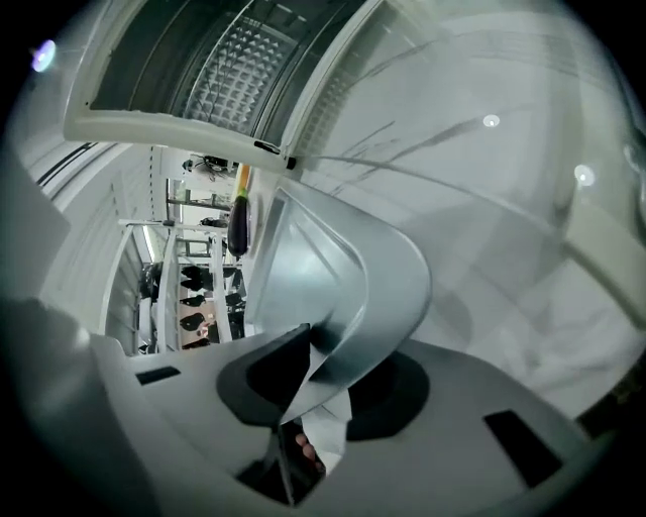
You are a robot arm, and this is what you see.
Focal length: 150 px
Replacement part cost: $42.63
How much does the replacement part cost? The replacement part costs $42.63.
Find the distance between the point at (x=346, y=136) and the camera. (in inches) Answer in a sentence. The camera is separated from the point at (x=346, y=136) by 4.7 inches.
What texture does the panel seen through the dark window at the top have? It has a grid of small raised bumps.
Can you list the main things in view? There is a shiny metal piece, a pale gripper body with dark openings, a dark window in a pale frame, a glossy white surface, and a cluttered room in the background.
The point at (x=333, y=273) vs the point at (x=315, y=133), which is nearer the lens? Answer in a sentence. When the point at (x=333, y=273) and the point at (x=315, y=133) are compared by distance to the camera, the closer is the point at (x=333, y=273).
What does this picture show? It is a fisheye view past a pale gripper body, with a curved silvery metal piece in front of a glossy white surface and a room with shelving or frames behind.
